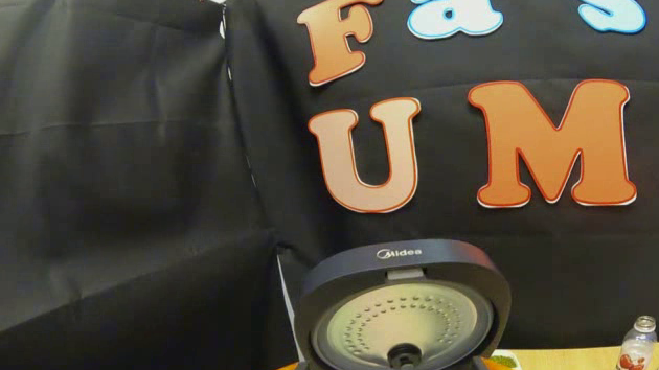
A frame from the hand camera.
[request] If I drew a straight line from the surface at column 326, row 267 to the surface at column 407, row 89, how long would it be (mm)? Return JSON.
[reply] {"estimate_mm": 613}
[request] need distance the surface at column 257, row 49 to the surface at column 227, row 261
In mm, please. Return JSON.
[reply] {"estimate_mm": 783}
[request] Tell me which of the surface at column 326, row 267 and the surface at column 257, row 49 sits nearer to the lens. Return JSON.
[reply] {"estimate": "surface at column 326, row 267"}
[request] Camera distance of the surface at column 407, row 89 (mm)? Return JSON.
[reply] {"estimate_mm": 763}
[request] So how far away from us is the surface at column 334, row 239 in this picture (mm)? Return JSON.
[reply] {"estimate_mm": 941}
